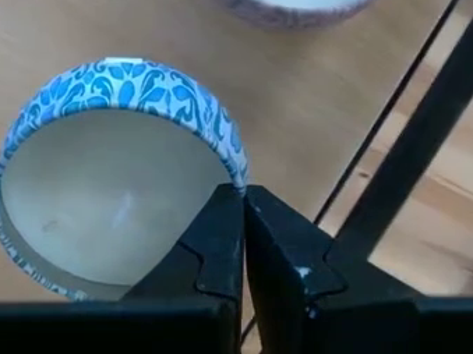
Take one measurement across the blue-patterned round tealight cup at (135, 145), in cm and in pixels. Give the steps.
Real span ~ 6.5 cm
Endpoints: (8, 253), (205, 87)
Span in the image = sqrt((205 - 8)**2 + (253 - 87)**2) = 258 px
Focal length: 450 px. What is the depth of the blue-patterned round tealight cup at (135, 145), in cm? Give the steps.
Depth = focal length * real span / span in the image = 450 * 6.5 / 258 = 11.3 cm
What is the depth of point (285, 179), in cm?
14.8
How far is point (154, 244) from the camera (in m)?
0.12
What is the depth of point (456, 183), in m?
0.31
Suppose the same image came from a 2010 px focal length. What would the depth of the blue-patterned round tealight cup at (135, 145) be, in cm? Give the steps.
Depth = focal length * real span / span in the image = 2010 * 6.5 / 258 = 50.6 cm
